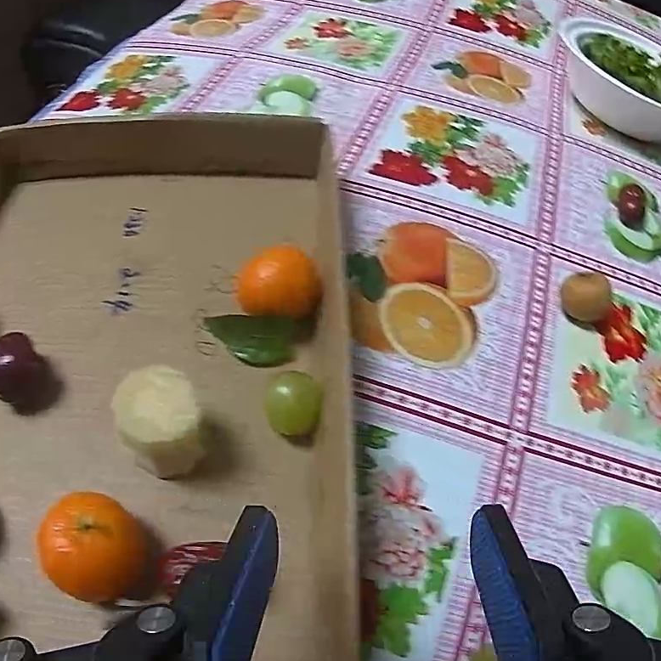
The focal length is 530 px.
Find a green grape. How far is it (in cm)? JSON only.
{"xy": [292, 395], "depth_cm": 18.9}
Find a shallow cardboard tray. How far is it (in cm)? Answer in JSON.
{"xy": [51, 218], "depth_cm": 23.9}
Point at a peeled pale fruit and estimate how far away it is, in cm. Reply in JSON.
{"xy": [155, 406], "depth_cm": 16.1}
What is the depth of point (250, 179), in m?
0.27
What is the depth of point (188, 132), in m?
0.25
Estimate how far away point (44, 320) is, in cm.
20.7
